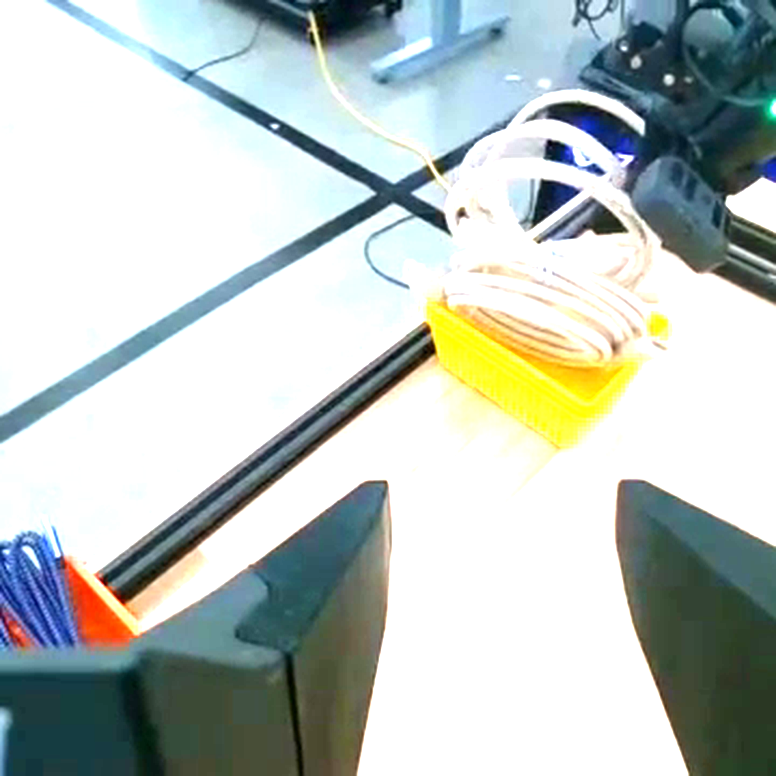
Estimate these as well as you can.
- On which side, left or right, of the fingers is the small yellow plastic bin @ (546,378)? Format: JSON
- {"value": "right"}
